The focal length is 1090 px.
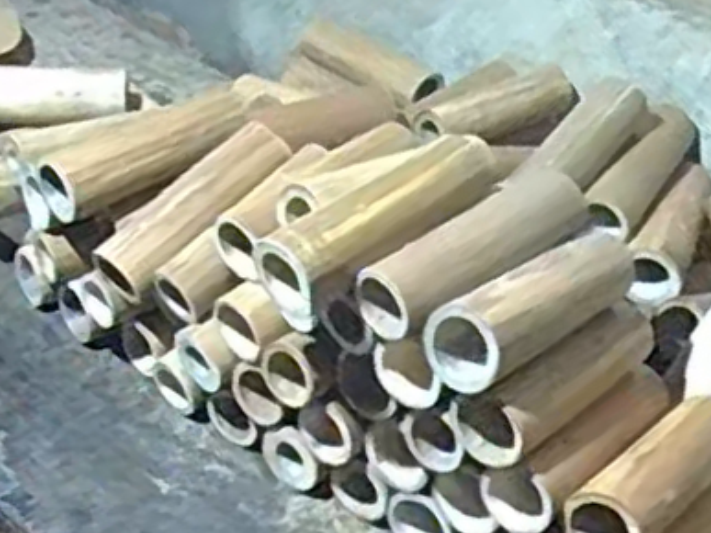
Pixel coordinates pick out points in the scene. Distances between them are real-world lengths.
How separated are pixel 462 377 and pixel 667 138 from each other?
468mm

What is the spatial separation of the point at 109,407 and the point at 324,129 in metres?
0.33

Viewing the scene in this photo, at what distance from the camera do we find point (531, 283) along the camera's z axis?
0.71 m

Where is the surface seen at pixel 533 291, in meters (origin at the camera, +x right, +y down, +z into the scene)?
(0.115, 0.016, 0.709)

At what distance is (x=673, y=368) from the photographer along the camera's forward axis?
2.863ft

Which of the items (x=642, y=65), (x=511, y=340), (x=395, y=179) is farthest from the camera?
(x=642, y=65)

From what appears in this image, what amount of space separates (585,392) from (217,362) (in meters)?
0.29

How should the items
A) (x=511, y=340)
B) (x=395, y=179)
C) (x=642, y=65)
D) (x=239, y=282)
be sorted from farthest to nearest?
(x=642, y=65) → (x=239, y=282) → (x=395, y=179) → (x=511, y=340)

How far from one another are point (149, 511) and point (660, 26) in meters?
0.69

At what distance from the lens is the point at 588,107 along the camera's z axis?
3.269ft

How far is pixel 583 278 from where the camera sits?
742 millimetres

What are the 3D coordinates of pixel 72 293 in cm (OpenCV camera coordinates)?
(-24.8, 2.3, 94.6)

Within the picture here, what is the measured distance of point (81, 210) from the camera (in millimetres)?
890

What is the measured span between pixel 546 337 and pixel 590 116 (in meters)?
0.34

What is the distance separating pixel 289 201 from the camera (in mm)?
769

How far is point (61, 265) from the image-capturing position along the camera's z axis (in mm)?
956

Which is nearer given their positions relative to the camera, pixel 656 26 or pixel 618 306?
pixel 618 306

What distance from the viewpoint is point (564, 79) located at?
3.749 feet

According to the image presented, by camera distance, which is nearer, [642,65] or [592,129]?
[592,129]

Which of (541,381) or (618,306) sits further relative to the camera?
(618,306)

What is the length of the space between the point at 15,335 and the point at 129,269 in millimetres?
168

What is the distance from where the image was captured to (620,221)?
96.9cm

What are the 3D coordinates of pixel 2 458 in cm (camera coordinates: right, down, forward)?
(-27.5, 15.0, 83.5)
